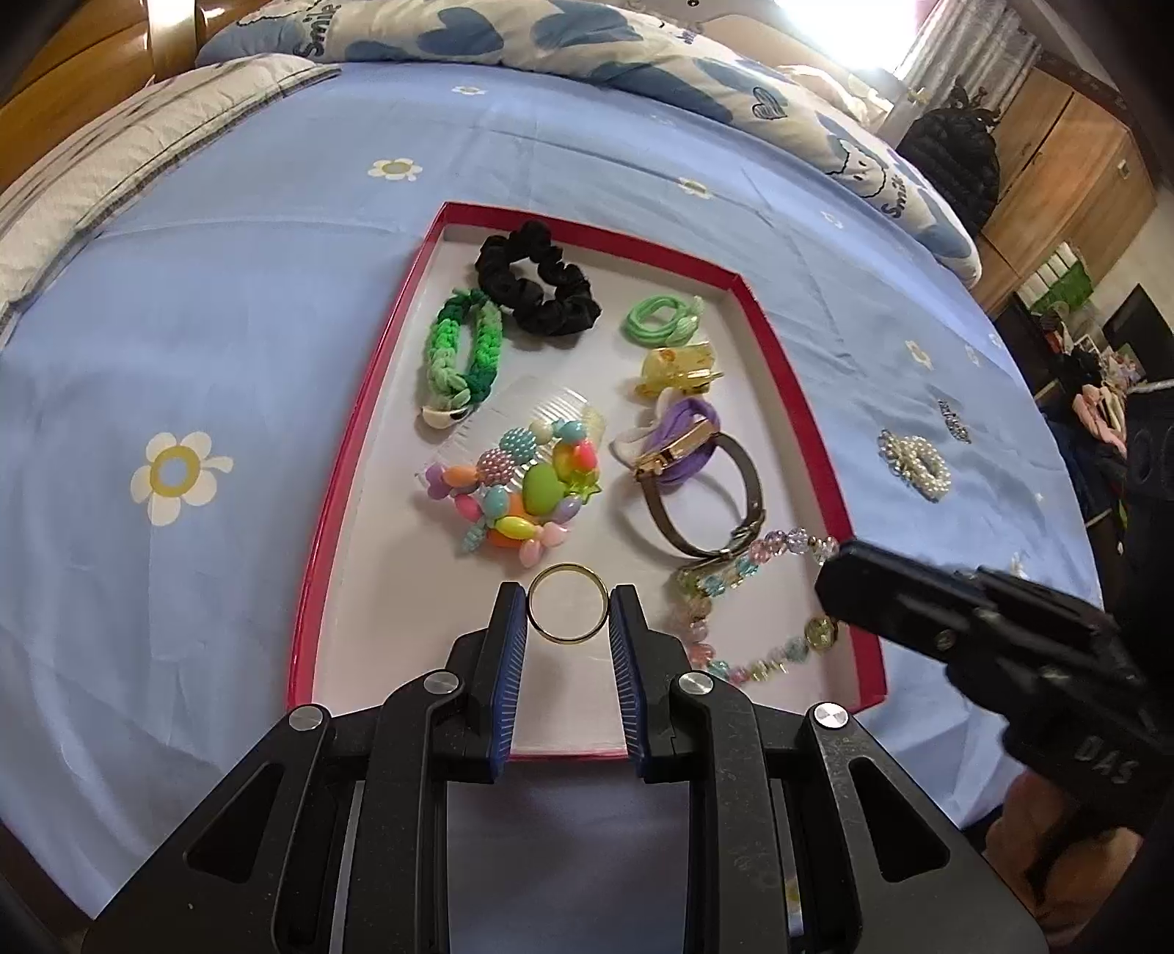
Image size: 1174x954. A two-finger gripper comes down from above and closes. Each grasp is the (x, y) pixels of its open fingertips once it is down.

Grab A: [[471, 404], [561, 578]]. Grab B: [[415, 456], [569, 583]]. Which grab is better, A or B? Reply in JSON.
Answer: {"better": "B", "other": "blocked"}

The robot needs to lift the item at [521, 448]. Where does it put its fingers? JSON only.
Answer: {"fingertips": [[482, 435], [572, 582]]}

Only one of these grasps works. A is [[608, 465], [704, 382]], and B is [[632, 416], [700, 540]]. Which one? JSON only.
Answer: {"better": "B", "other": "finger_hits_object"}

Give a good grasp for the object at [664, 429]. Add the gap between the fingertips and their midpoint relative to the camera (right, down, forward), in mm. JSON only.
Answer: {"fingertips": [[632, 352], [699, 498]], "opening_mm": 86, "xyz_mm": [45, -30, 205]}

